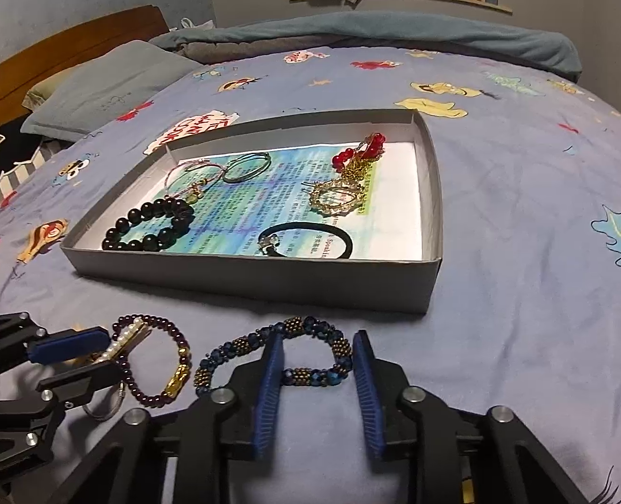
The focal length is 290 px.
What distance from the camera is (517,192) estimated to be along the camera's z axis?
0.598 ft

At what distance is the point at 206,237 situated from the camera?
7.99 inches

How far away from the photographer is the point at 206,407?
0.071m

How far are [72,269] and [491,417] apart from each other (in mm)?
323

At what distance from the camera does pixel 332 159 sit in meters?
0.237

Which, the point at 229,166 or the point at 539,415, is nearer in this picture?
the point at 539,415

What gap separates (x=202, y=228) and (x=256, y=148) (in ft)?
0.414

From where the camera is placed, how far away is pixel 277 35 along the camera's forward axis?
916mm

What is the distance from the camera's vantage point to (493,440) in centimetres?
5.3

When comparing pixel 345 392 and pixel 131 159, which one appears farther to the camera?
pixel 131 159

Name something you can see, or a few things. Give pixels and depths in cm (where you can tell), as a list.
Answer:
- blue beaded bracelet (310, 374)
- pillow (104, 86): 69.1 cm
- wooden headboard (34, 77)
- grey box tray (248, 282): 13.9 cm
- black bead bracelet (147, 226)
- gold round brooch (335, 195): 20.9 cm

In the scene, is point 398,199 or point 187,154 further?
point 187,154

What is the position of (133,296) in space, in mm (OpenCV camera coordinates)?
(-120, 28, 172)

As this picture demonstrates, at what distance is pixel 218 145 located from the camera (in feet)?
0.998

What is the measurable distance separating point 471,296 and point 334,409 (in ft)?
0.279

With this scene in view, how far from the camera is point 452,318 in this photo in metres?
0.121

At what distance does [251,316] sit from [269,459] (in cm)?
7.3

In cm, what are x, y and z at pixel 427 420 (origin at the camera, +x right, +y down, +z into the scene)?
(3.1, 4.4, 6.4)
